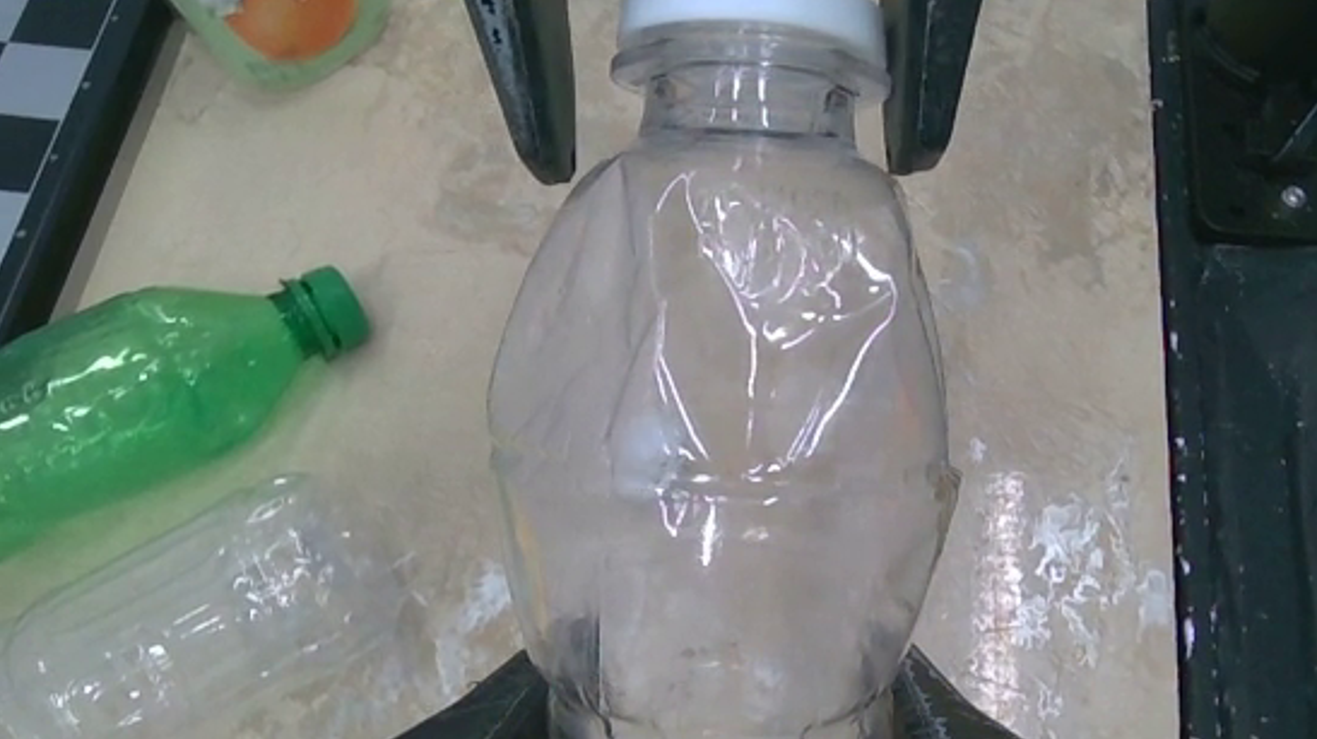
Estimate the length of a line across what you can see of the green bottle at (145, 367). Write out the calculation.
Actual size ≈ 5.9 cm
Opposite edges: (113, 299), (192, 466)
Apparent size = sqrt((192 - 113)^2 + (466 - 299)^2) = 185 px
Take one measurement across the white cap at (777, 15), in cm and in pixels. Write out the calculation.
Actual size ≈ 2.8 cm
Opposite edges: (621, 4), (880, 23)
Apparent size = sqrt((880 - 621)^2 + (23 - 4)^2) = 260 px
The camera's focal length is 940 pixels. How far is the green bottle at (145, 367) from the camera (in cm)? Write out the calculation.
Distance = focal length * actual size / apparent size = 940 * 5.9 / 185 = 30.0 cm
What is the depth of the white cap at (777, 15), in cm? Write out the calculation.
Distance = focal length * actual size / apparent size = 940 * 2.8 / 260 = 10.1 cm
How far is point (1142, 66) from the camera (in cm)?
40.7
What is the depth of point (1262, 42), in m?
0.370
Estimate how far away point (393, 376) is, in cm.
35.6
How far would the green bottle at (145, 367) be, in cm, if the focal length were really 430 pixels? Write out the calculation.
Distance = focal length * actual size / apparent size = 430 * 5.9 / 185 = 13.7 cm
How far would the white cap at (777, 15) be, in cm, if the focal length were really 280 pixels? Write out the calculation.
Distance = focal length * actual size / apparent size = 280 * 2.8 / 260 = 3.0 cm
